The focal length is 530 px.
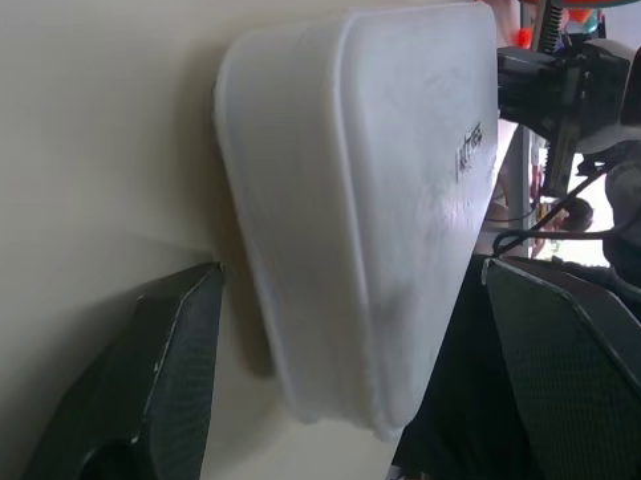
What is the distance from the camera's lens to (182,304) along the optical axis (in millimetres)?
76

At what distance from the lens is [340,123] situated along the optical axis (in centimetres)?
7.9

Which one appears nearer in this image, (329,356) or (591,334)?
(591,334)

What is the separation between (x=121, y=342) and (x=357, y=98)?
0.05 meters

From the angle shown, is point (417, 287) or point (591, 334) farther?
point (417, 287)

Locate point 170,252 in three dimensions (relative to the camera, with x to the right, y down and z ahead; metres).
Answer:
(-0.027, 0.002, 0.093)

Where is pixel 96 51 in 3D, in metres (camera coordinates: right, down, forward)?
(-0.034, -0.029, 0.077)

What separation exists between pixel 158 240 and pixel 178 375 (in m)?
0.03

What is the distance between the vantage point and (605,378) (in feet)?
0.22

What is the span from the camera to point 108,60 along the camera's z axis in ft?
0.26

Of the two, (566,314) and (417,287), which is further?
(417,287)

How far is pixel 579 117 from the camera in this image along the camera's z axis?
0.33 metres

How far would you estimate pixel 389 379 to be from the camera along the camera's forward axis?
101 mm

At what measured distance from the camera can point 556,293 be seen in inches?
3.09

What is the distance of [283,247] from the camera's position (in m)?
0.09

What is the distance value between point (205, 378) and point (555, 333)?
5.4 cm

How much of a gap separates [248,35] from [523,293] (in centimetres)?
6.4

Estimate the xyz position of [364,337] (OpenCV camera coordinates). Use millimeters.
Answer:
(8, 18, 96)

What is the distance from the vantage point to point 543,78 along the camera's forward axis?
0.34 m

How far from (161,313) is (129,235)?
0.02 meters
